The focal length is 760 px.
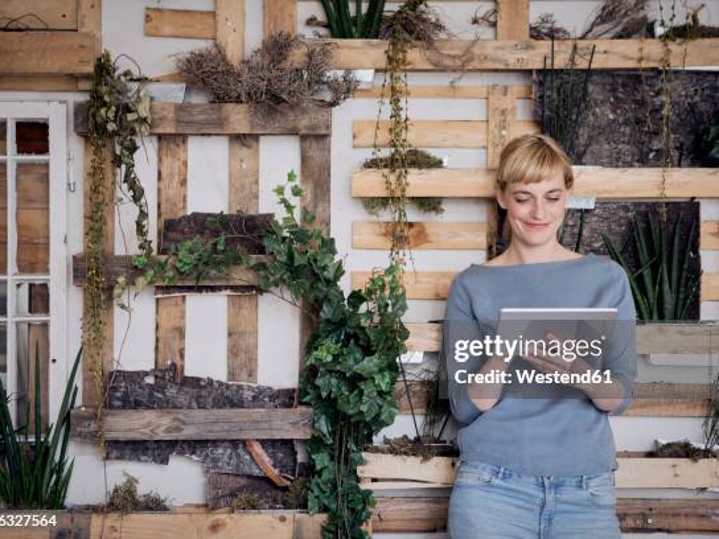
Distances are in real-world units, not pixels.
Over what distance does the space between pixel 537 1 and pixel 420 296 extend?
1.31m

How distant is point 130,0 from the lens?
3.17 m

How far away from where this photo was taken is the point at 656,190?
298cm

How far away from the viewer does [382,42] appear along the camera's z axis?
3.07 m

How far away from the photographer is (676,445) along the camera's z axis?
3.01 metres

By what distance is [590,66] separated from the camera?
9.92 feet

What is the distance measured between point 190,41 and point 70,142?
2.15ft

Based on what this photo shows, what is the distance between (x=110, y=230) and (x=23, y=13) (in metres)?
0.97

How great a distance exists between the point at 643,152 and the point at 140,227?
80.9 inches

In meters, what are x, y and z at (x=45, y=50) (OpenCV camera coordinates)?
(-1.27, -0.89, 3.10)

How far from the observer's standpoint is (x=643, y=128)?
310cm

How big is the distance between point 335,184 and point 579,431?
1.37 meters

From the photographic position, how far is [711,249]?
310cm

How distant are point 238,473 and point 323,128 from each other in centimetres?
146

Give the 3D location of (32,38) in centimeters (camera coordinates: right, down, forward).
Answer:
(-133, -94, 311)

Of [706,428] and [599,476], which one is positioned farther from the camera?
[706,428]

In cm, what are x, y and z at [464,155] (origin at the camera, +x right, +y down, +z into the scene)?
(43, -47, 314)

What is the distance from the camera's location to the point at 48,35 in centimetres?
310

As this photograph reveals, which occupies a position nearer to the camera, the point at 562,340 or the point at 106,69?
the point at 562,340

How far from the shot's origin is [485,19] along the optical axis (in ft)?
10.3

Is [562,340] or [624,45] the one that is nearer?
[562,340]
